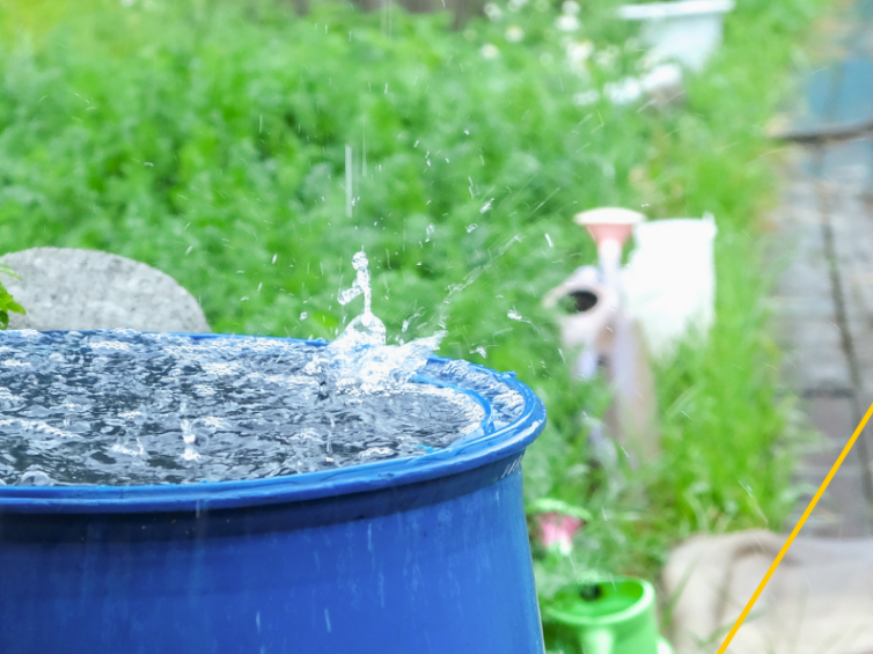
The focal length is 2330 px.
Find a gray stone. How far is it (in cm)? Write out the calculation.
Location: (97, 293)
Opposite edges: (10, 281), (199, 310)
Size in the image = sqrt((199 - 10)^2 + (310 - 281)^2) = 191 px
True size: about 29.4 cm
Distance from the camera = focal length * true size / size in the image = 2330 * 29.4 / 191 = 358.6 cm
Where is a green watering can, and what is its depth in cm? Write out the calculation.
Location: (608, 623)
Opposite edges: (544, 609), (670, 646)
Size in the image = sqrt((670 - 544)^2 + (646 - 609)^2) = 131 px
True size: about 22.4 cm
Distance from the camera = focal length * true size / size in the image = 2330 * 22.4 / 131 = 398.4 cm
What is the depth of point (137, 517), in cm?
233.6
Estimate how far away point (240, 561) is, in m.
2.367
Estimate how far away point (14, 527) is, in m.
2.335
